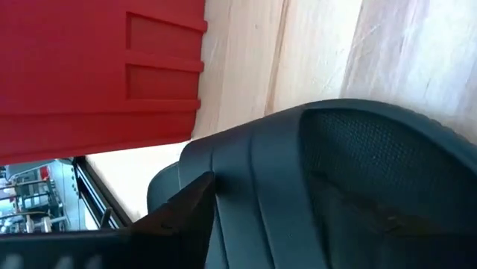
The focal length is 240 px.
> If the gripper were to line up with the black slide located at x=346, y=174, would it shift left or right?
Right
